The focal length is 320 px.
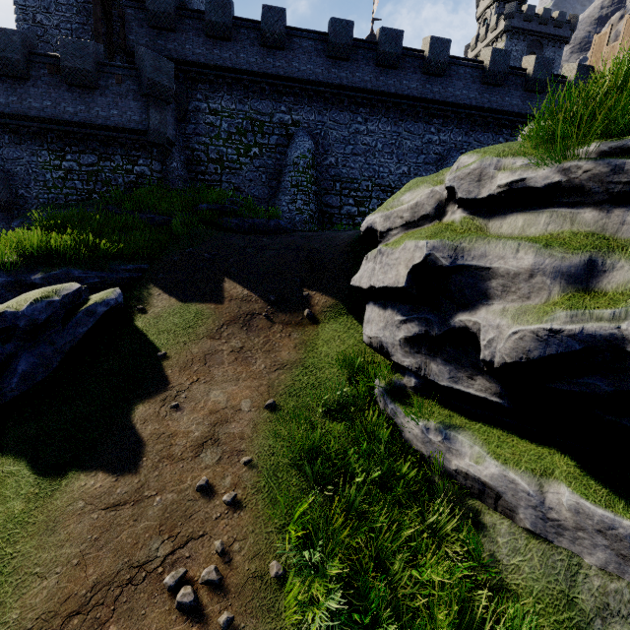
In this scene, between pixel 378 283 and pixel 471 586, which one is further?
pixel 378 283

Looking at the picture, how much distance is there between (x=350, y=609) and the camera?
13.4 ft

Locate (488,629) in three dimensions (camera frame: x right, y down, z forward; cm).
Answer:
(241, 436, 437)

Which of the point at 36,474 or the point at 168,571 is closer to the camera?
the point at 168,571

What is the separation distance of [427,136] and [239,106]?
40.1 feet

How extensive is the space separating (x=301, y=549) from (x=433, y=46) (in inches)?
991

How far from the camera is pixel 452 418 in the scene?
586cm

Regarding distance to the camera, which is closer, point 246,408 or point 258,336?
point 246,408

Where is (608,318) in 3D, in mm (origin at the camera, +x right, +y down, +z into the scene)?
(3522, 41, 3775)

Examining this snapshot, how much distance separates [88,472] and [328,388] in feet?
16.4

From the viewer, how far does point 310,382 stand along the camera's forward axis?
26.7 feet

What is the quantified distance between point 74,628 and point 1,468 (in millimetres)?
3314

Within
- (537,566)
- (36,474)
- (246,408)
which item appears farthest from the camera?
(246,408)

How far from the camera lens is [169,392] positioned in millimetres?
7066

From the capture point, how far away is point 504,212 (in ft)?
17.3

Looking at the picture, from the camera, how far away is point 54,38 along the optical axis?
18750 millimetres

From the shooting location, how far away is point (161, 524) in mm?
4805

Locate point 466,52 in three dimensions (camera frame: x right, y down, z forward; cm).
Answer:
(2650, -4601, 5525)

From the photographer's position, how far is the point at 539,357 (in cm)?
414

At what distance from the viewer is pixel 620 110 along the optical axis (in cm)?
441

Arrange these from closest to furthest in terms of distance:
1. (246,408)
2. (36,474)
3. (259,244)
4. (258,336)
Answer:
(36,474) → (246,408) → (258,336) → (259,244)

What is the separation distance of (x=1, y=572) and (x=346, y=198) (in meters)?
21.4

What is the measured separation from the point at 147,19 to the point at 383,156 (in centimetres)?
1528
